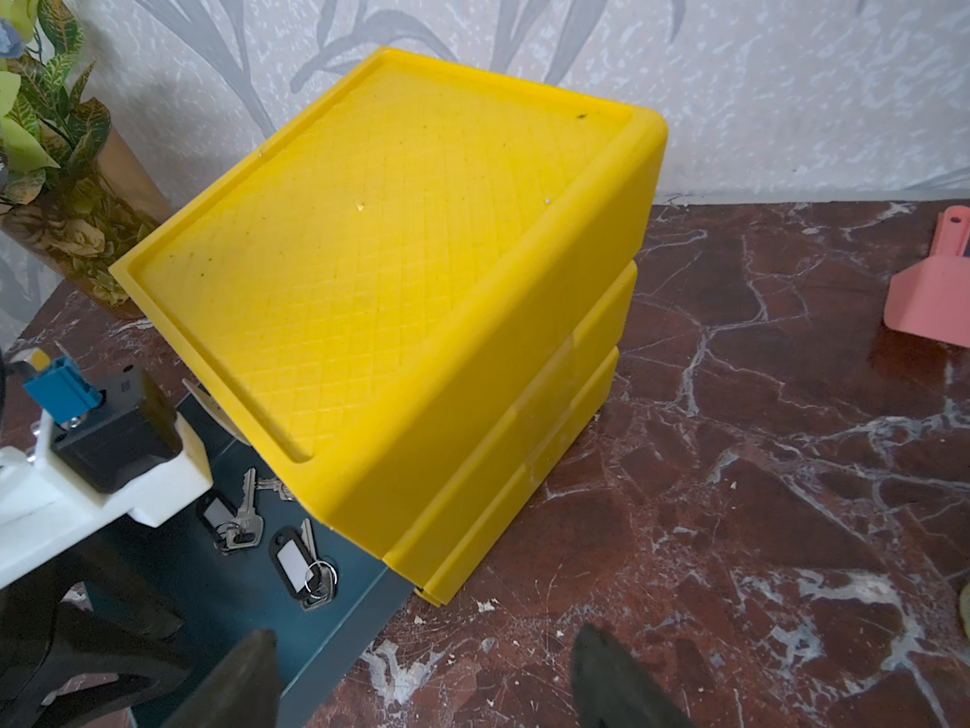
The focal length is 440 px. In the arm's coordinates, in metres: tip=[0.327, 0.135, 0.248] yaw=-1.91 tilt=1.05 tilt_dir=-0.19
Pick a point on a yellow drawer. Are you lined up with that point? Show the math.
Yellow drawer: pixel (375, 280)
Going straight down, the gripper lands at: (517, 681)
Error right in the picture ~ -0.027 m
Error up in the picture ~ 0.127 m
Picture right, in the arm's axes = (cos(yaw), sin(yaw)) = (cos(-1.91), sin(-1.91)) = (-0.333, -0.943)
Picture up, in the arm's axes = (-sin(yaw), cos(yaw)) = (0.943, -0.333)
Move = error right * picture right + error up * picture up = -0.027 * (-0.333, -0.943) + 0.127 * (0.943, -0.333) = (0.129, -0.017) m
Goal = tip + move = (0.327, 0.135) + (0.129, -0.017) = (0.456, 0.118) m
Distance to move = sqrt(0.129**2 + (-0.017)**2) = 0.130 m
Lined up (within 0.02 m)? 0.130 >= 0.02, so no
